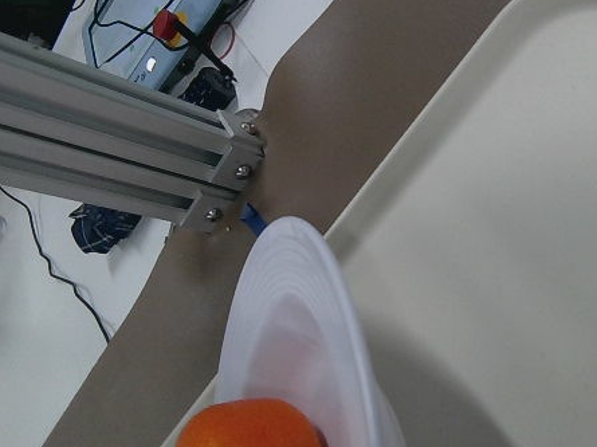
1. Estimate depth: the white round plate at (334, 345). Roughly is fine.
18 cm
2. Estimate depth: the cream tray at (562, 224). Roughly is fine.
22 cm
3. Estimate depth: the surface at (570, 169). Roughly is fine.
22 cm
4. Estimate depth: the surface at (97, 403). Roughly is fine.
45 cm
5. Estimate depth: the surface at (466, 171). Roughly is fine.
25 cm
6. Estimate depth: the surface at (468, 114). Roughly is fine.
26 cm
